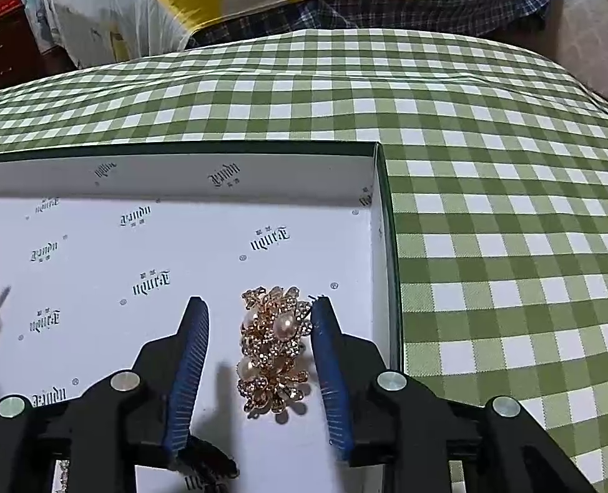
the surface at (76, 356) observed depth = 143 millimetres
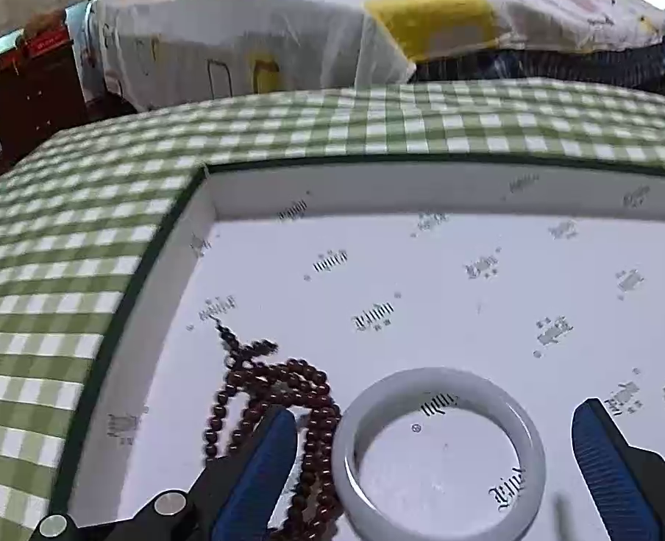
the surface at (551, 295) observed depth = 188 millimetres
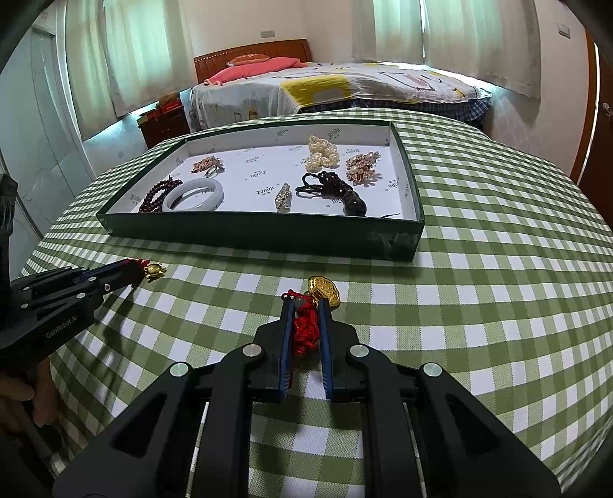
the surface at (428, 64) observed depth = 1172 millimetres
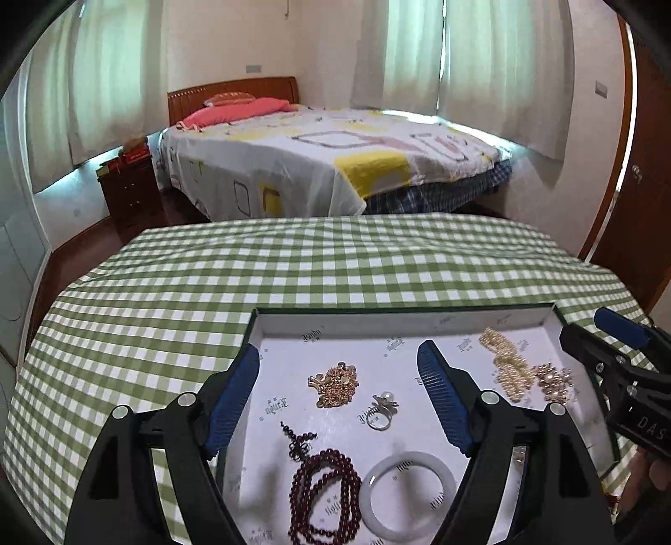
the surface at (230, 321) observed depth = 245 millimetres
